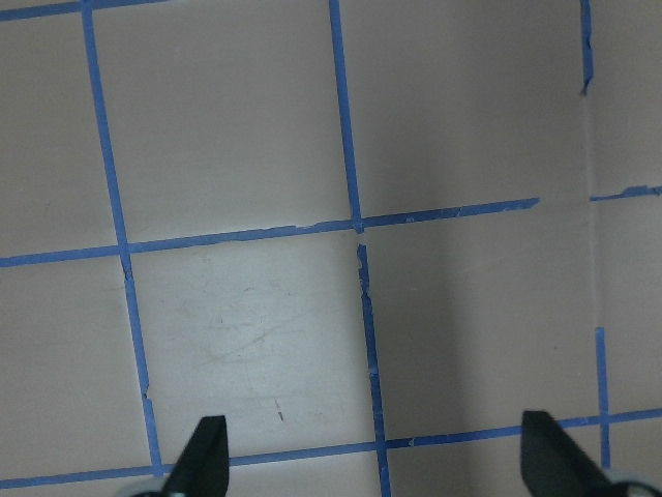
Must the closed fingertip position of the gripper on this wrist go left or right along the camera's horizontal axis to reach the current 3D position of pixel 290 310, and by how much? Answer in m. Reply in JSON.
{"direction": "left", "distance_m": 0.059}

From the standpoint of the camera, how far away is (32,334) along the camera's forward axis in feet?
1.63

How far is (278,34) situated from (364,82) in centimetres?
9.5

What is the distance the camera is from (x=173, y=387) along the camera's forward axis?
50.6 centimetres

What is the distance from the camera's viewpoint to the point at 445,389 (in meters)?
0.51

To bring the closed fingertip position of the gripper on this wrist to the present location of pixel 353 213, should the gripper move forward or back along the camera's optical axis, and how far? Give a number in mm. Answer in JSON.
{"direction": "forward", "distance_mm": 327}

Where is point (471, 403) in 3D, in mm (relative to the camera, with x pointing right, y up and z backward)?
(146, -167, -514)

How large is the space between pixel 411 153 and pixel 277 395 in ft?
0.94

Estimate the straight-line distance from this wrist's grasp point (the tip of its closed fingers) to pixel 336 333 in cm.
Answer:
34.3

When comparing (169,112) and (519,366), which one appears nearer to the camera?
(169,112)

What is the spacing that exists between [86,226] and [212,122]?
0.545 ft

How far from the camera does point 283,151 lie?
1.572ft

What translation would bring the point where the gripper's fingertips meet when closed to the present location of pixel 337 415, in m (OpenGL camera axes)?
(-0.009, -0.122, -0.352)

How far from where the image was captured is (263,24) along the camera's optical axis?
0.46 meters

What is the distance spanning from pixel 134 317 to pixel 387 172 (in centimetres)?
30.0

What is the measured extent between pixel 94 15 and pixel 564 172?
48.9 centimetres

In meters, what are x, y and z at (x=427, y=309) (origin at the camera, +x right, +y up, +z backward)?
(0.096, -0.064, -0.500)

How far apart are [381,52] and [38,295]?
1.399 feet

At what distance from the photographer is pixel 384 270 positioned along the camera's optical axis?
495 mm

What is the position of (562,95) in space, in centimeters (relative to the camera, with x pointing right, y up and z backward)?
(22.6, 15.1, -47.6)

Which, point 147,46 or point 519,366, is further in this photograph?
point 519,366

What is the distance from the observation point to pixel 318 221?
1.600 feet

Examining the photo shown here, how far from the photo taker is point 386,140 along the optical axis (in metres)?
0.48

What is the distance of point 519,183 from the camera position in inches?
19.14
